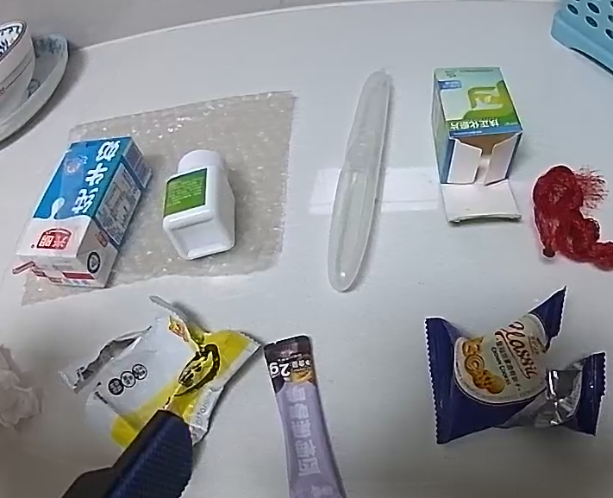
### Looking at this photo, what's the depth of the purple sachet seen at x=304, y=428? Use mm. No need to be exact. Use a full sentence.
The camera is separated from the purple sachet seen at x=304, y=428 by 282 millimeters.

### Looking at this photo, what's the depth of pixel x=382, y=1? Use mm. No need to be exact. Use a full sentence.
The camera is separated from pixel x=382, y=1 by 525 millimeters.

### Looking at this photo, what's the depth of pixel x=470, y=452? Use mm. No need to be exact. Use a full sentence.
The camera is separated from pixel x=470, y=452 by 253 millimeters.

### Looking at this photo, what's the depth of pixel x=60, y=356? Use mm. No need to be exact. Use a full sentence.
The camera is separated from pixel x=60, y=356 by 346 millimeters.

### Looking at this photo, what's the depth of the blue snack wrapper seen at x=509, y=373? Use mm. No need to be exact. Use a full sentence.
The camera is separated from the blue snack wrapper seen at x=509, y=373 by 243 millimeters.

### Looking at this photo, what's the depth of pixel x=597, y=376? Use mm. No need to be exact. Use a full sentence.
The camera is separated from pixel x=597, y=376 by 235 millimeters.

